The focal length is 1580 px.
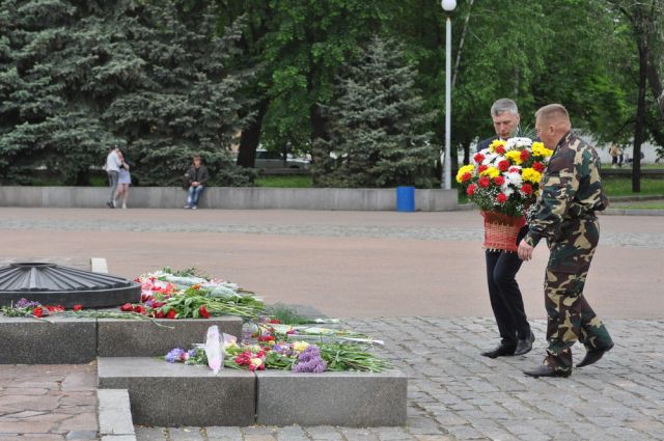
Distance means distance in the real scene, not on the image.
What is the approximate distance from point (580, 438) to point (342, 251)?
54.9ft

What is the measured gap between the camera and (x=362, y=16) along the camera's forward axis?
156 feet

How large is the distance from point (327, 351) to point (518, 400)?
1325 millimetres

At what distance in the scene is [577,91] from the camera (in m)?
65.6

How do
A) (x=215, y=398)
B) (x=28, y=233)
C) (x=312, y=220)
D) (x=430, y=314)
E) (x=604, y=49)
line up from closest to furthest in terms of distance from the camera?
(x=215, y=398)
(x=430, y=314)
(x=28, y=233)
(x=312, y=220)
(x=604, y=49)

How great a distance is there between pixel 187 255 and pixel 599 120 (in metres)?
47.1

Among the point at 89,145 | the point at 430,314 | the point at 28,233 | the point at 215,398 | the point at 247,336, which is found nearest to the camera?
the point at 215,398

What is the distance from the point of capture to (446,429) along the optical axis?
8.46 m

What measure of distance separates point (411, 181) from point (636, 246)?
19.8 m

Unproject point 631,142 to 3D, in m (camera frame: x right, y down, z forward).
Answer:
(13.40, -3.48, 70.67)

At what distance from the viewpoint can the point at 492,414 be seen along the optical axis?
9.00 meters

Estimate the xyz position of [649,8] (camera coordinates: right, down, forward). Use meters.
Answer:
(10.98, -7.31, 54.53)

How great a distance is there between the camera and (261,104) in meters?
54.3

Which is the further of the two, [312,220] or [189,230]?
[312,220]

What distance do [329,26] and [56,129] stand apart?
892 centimetres

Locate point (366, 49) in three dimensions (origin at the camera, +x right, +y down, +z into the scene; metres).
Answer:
(1.07, -5.27, 48.65)

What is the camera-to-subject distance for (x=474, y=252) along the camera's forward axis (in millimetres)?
25271

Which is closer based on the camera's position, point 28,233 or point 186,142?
point 28,233

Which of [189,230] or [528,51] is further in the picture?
[528,51]

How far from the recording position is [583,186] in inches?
415

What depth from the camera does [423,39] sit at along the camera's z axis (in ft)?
175

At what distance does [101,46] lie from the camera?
46.5 metres

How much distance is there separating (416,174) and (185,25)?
8322 mm
